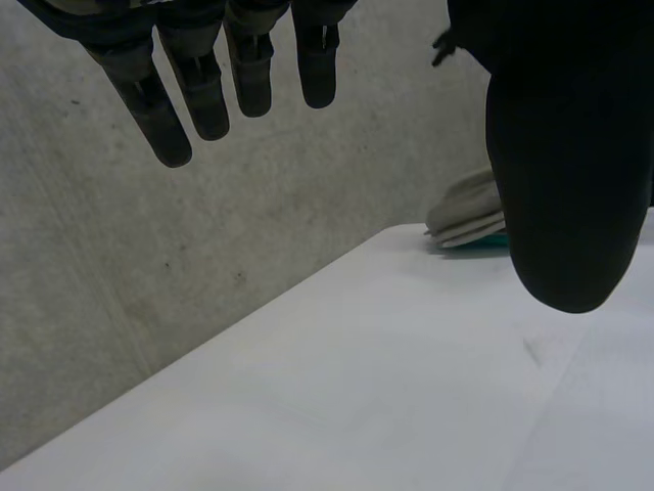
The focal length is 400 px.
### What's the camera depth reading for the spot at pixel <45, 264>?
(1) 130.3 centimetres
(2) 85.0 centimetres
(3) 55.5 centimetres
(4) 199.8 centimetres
3

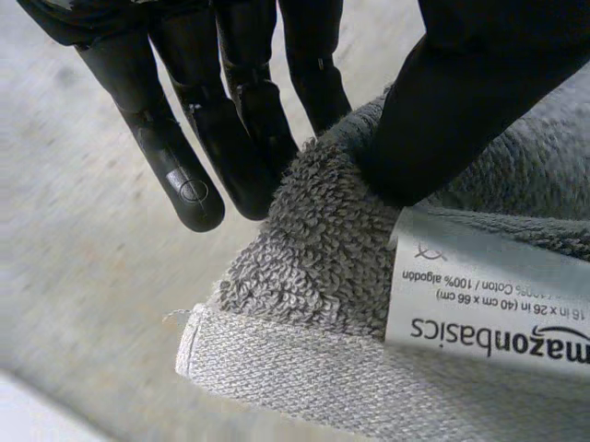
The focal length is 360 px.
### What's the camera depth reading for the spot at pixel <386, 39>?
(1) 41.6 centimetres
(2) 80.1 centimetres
2

